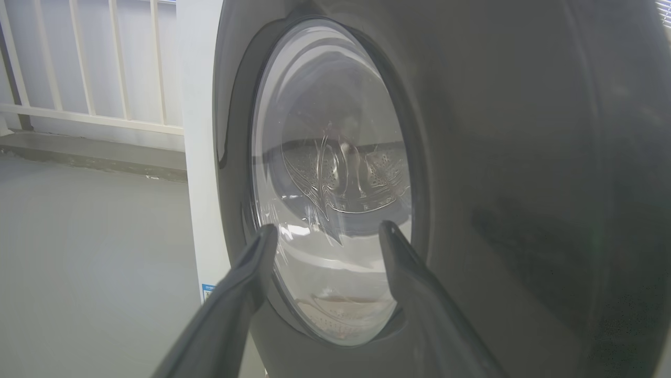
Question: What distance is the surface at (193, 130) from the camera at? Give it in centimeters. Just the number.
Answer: 40.2

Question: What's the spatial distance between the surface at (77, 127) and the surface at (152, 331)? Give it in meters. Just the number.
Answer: 1.213

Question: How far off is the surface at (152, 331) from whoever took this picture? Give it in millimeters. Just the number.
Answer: 544

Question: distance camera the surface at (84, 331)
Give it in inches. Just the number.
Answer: 20.2

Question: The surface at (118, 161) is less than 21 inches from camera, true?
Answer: No.

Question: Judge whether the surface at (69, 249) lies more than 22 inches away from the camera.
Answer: Yes.

